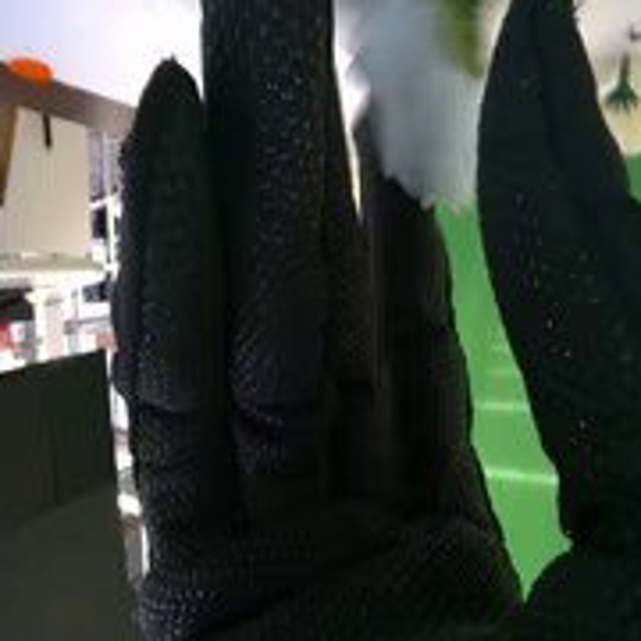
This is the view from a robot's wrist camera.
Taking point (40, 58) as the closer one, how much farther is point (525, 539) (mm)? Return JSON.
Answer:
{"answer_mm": 1062}
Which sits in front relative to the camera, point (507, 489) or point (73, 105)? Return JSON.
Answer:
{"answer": "point (73, 105)"}
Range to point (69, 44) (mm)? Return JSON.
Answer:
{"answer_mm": 128}
